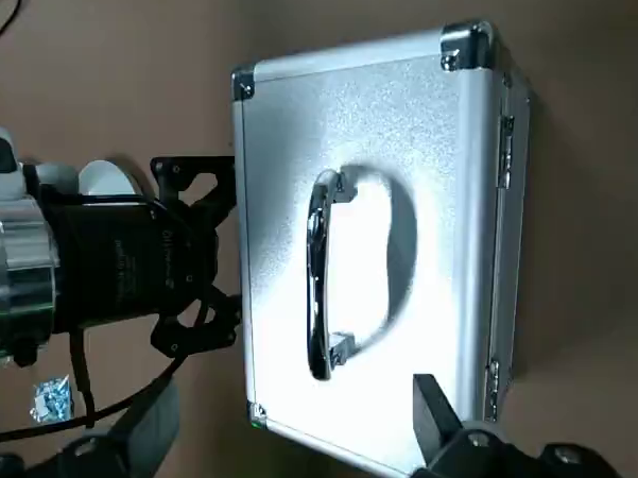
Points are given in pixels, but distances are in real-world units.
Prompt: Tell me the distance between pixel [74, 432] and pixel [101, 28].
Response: around 71cm

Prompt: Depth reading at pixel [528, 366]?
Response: around 33cm

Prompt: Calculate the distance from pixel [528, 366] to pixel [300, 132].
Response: around 26cm

